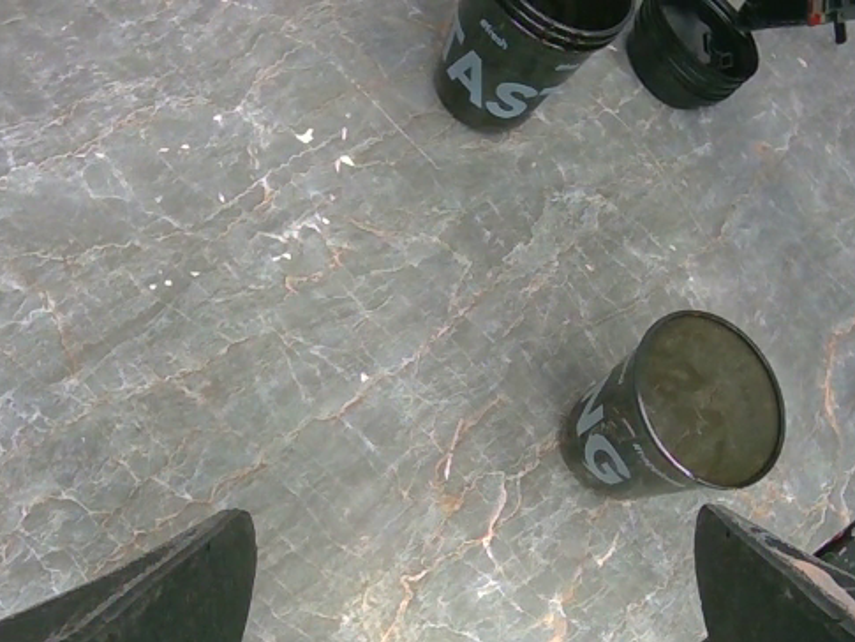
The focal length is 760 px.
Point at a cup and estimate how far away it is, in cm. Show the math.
Location: (674, 427)
Endpoints: (620, 366), (742, 485)
Span in pixels = √((742 - 620)² + (485 - 366)²) = 170 px
Physical span ≈ 7.9 cm
Distance from the camera = focal length · physical span / span in pixels = 760 · 7.9 / 170 = 35.3 cm
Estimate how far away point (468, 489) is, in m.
0.398
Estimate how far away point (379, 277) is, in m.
0.412
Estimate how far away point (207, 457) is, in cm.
34.8
